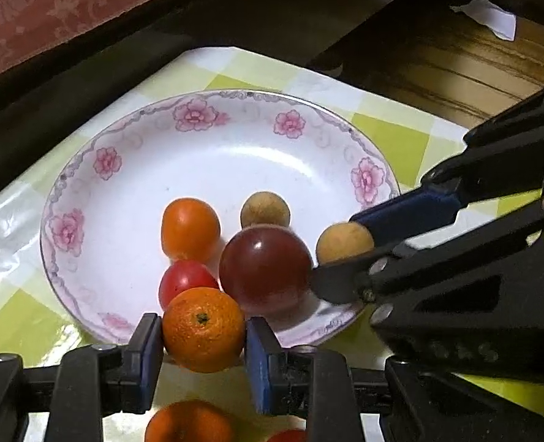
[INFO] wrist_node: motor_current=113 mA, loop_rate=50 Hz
Q: In three-dimensional space, how far apart are the point at (228,181) and the point at (87,161), in m? Roughly is fine. Leave out the unit.
A: 0.08
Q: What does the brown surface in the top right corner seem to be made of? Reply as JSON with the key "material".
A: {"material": "wood"}
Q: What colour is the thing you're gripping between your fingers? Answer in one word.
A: Orange
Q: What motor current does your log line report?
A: 113 mA
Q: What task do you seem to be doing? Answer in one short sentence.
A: I seem to be moving a piece of fruit onto or off a plate.
